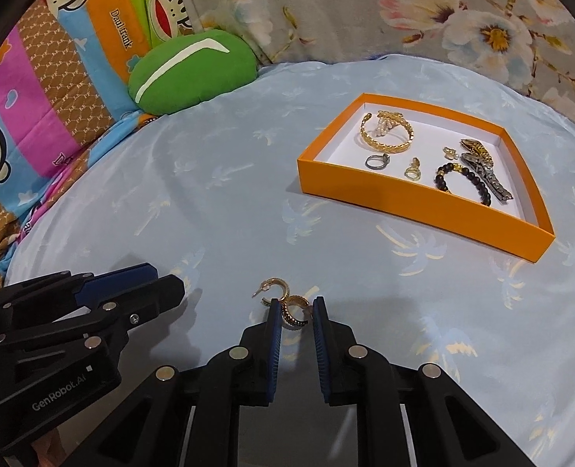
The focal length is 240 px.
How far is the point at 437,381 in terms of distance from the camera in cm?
5.4

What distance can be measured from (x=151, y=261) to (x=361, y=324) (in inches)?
6.40

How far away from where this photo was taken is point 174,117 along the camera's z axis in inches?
18.43

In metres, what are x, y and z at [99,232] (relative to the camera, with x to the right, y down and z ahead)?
(-0.222, -0.005, 0.221)

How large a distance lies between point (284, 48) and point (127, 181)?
51.8 cm

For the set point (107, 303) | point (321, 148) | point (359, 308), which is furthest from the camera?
point (321, 148)

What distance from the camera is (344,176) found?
162 millimetres

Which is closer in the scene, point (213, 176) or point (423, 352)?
point (423, 352)

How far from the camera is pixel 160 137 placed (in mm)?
382

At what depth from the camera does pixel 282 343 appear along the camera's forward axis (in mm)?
117

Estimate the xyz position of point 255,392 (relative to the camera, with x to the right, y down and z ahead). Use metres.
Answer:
(-0.010, 0.048, 0.062)

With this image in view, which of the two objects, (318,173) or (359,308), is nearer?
(359,308)

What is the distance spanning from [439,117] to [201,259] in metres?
0.325

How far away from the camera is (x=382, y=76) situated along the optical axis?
386 millimetres

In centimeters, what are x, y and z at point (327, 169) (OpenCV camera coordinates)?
(2.8, -4.6, 16.5)

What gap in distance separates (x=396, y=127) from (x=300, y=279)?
0.239 m

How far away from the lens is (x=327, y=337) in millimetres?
85

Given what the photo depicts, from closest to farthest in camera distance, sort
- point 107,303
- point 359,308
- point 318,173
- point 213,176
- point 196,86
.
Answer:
point 107,303 → point 359,308 → point 318,173 → point 213,176 → point 196,86

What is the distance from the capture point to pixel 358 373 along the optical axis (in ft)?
0.222

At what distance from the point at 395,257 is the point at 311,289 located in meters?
0.058

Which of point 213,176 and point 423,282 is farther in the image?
point 213,176

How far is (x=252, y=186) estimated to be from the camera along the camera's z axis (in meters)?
0.214

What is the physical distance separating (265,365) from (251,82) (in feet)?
2.146
